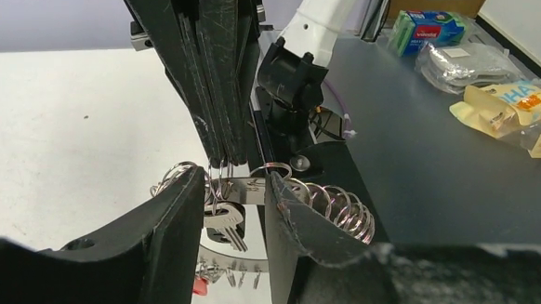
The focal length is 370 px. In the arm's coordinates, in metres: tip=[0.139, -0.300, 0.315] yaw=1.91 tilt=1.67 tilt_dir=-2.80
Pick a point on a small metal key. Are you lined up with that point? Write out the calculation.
Small metal key: pixel (227, 217)
Going straight down, the gripper lands at: (229, 238)
Offset right in the image ≈ -0.002 m
Offset up in the image ≈ 0.005 m
Image right, in the arm's axes = (cos(yaw), sin(yaw)) = (cos(1.91), sin(1.91)) = (-0.333, 0.943)
Image up, in the arm's axes = (-sin(yaw), cos(yaw)) = (-0.943, -0.333)
Move = offset right · image right + offset up · image up = -0.002 · (-0.333, 0.943) + 0.005 · (-0.943, -0.333) = (-0.004, -0.004) m
Target = tip + move = (0.139, -0.300) + (-0.004, -0.004) = (0.135, -0.304) m
Distance to move = √((-0.004)² + (-0.004)²) = 0.006 m
Lined up (within 0.02 m)? 0.006 < 0.02, so yes
